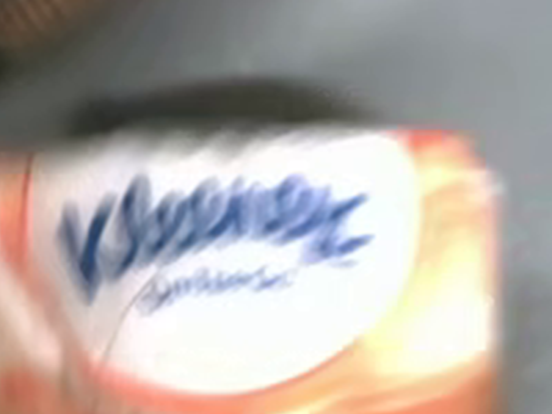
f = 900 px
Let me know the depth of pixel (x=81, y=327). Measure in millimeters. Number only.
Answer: 67
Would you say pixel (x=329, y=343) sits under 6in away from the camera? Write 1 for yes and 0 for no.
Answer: 1
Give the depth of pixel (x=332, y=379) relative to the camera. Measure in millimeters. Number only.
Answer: 68
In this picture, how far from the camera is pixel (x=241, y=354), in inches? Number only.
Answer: 2.6
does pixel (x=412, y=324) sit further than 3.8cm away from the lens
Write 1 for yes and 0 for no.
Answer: 1
